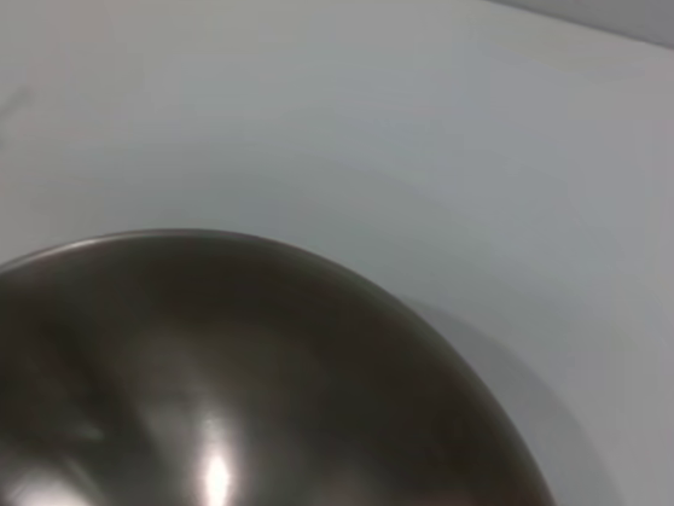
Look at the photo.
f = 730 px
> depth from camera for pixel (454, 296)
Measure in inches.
~10.6 inches
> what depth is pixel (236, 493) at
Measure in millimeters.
~246 millimeters
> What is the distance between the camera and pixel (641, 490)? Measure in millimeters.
~227 millimeters
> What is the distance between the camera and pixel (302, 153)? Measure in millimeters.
~312 millimeters
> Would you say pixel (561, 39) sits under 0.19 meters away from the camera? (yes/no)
No
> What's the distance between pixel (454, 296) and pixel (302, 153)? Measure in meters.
~0.093 meters
